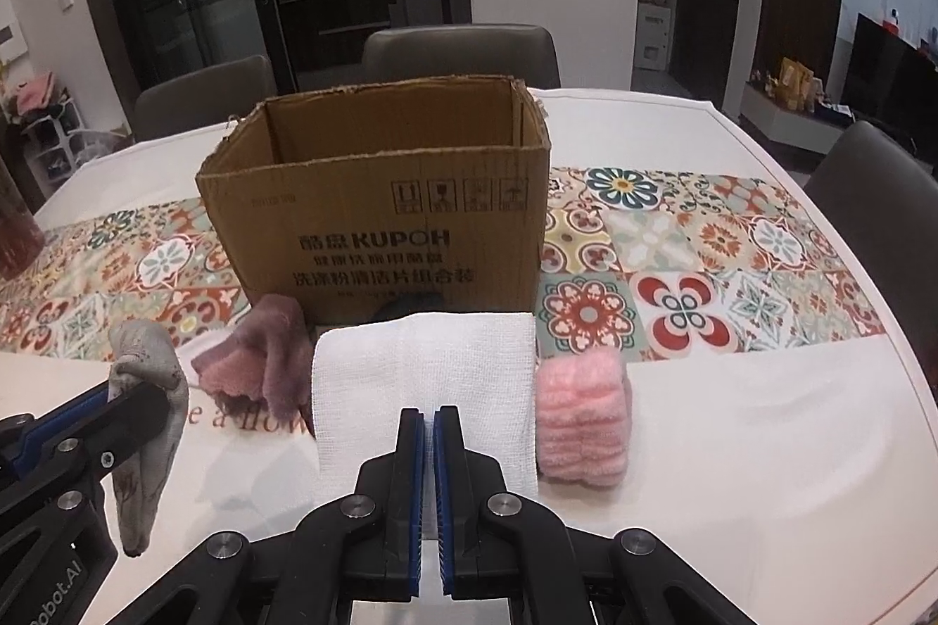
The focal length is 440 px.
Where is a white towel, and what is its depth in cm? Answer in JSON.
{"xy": [426, 362], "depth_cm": 14.1}
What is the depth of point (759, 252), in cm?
37.7
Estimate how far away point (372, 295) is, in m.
0.329
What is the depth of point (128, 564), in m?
0.224
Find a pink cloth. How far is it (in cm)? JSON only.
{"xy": [582, 404], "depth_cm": 22.4}
